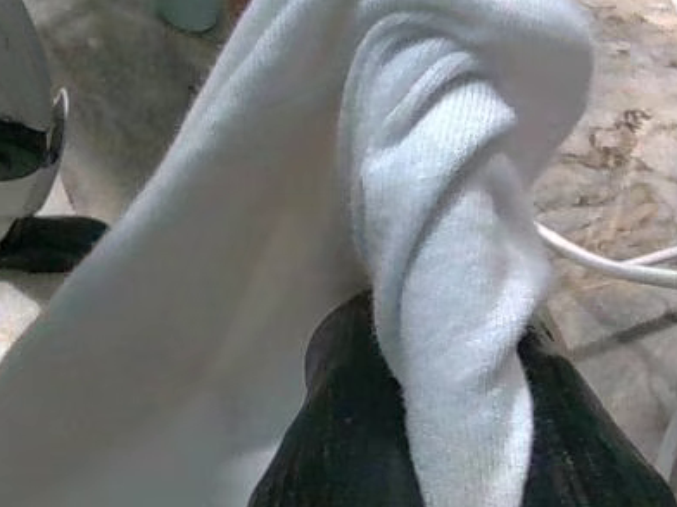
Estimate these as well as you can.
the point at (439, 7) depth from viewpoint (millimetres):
67
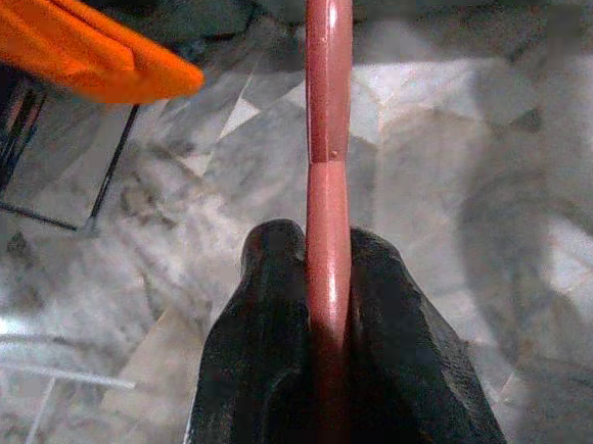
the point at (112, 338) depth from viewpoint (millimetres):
1107
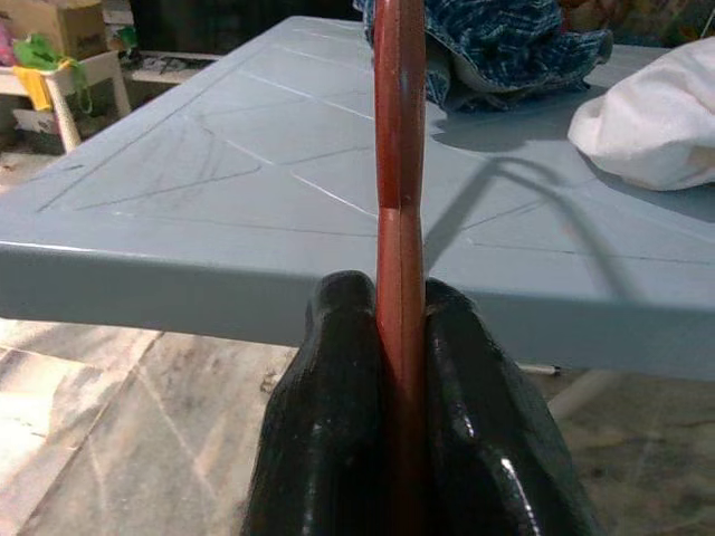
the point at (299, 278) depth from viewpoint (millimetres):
211
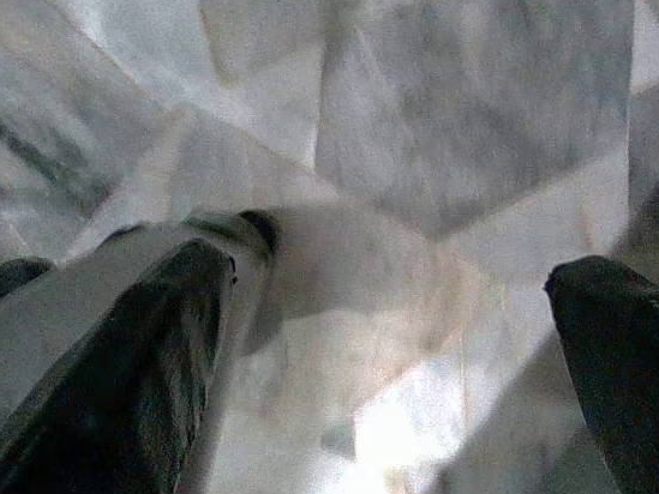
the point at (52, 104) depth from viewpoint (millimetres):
592
